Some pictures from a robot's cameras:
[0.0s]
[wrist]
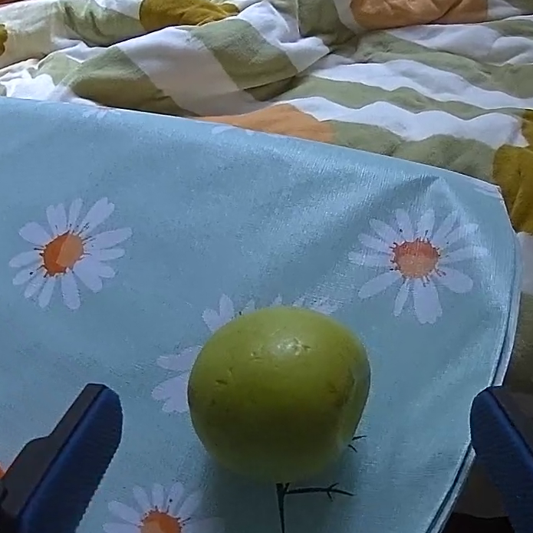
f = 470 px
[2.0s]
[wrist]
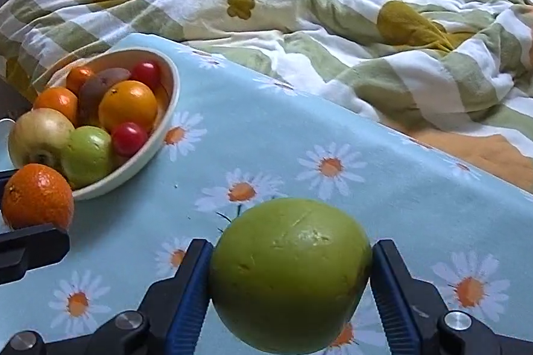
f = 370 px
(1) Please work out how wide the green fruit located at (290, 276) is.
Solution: 1.8 in or so.
